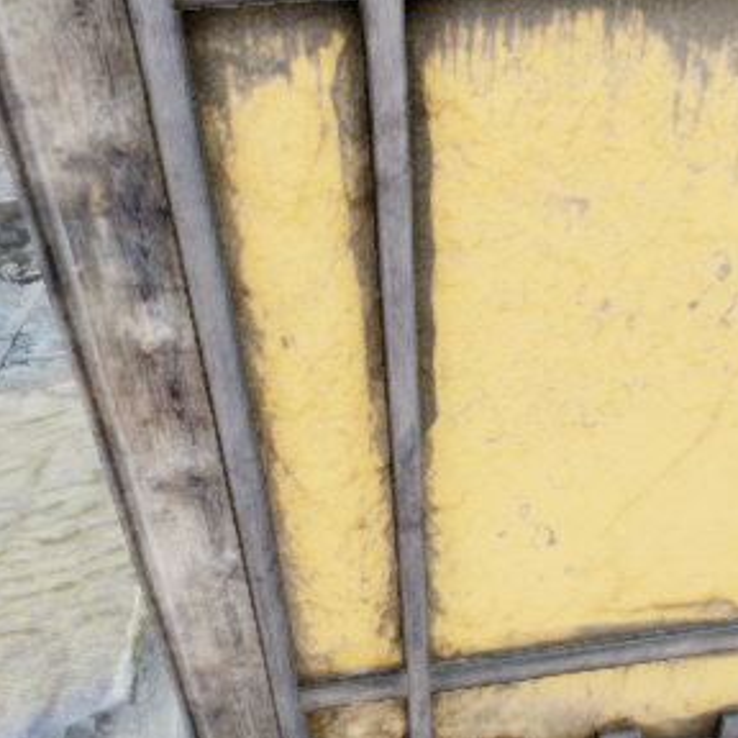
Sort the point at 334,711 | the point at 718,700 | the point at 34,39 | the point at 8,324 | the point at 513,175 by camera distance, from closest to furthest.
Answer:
the point at 34,39
the point at 513,175
the point at 334,711
the point at 718,700
the point at 8,324

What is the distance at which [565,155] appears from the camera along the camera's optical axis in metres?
1.70

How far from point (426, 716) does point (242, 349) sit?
1293 millimetres

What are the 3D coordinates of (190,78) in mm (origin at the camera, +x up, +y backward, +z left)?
(493, -1566, 309)

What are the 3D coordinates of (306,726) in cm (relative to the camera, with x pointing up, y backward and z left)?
(-109, -235, 19)

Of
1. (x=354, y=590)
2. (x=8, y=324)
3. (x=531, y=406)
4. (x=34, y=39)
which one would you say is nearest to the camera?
(x=34, y=39)

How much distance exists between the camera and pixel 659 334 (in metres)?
1.89

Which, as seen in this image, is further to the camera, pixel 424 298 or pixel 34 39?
pixel 424 298

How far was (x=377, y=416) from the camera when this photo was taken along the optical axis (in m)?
1.91

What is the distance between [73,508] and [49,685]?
1.18 m

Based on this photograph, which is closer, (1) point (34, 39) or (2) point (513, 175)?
(1) point (34, 39)

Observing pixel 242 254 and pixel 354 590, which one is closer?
pixel 242 254

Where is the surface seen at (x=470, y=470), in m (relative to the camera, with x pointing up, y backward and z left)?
(-0.26, -2.00, -0.25)

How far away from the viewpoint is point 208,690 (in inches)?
88.2

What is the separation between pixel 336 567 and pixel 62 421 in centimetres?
325

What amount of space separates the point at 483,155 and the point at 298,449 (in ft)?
2.47

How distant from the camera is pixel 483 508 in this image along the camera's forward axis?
2.06 meters

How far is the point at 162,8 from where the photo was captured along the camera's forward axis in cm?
149

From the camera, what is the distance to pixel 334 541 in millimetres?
2054

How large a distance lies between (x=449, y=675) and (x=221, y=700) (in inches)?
26.3

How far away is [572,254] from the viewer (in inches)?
70.4

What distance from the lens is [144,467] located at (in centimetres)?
190

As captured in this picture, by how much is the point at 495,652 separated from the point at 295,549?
717 mm
